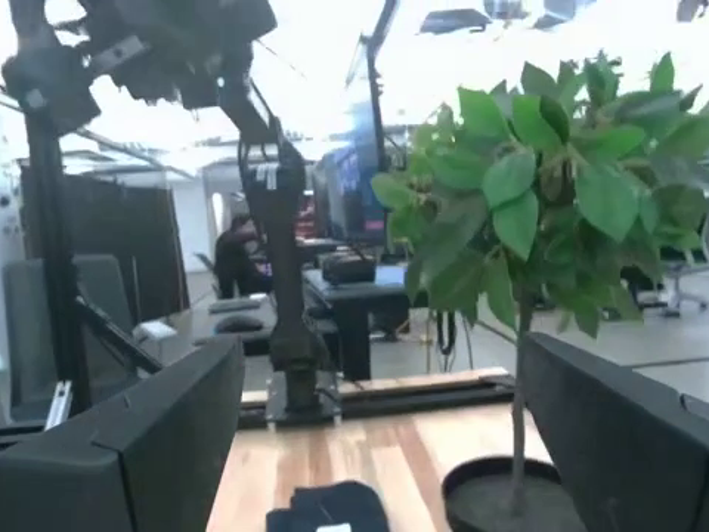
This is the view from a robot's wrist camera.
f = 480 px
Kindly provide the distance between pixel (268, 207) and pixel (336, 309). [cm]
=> In the real scene, pixel (268, 207) and pixel (336, 309) are separated by 55.3 centimetres, point to point.
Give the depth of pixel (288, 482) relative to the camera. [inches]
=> Pixel (288, 482) lies at roughly 24.2 inches from the camera.
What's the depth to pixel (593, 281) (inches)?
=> Pixel (593, 281) is at a depth of 11.1 inches.
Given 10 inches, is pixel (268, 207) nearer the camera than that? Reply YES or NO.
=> NO.
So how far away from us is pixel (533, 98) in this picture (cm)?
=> The range from the camera to pixel (533, 98) is 25.8 centimetres.
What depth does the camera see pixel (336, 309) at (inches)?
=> The z-distance from the camera to pixel (336, 309) is 47.2 inches.
